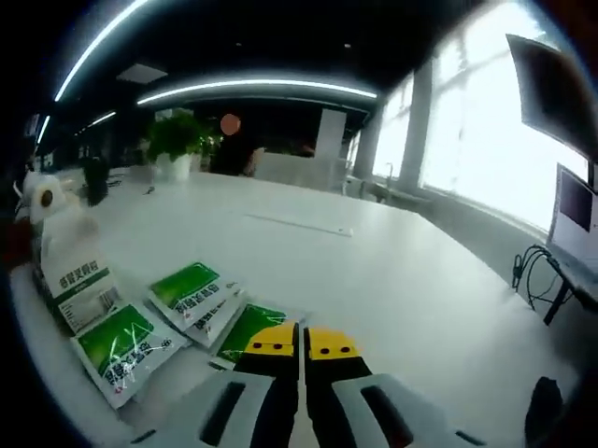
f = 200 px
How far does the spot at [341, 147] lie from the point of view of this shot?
~4.603 m
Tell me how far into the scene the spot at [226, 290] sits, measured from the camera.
~0.168 m
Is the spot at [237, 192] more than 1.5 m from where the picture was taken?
nope
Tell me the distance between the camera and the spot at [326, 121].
~4.274 m
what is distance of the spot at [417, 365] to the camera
~0.129 m
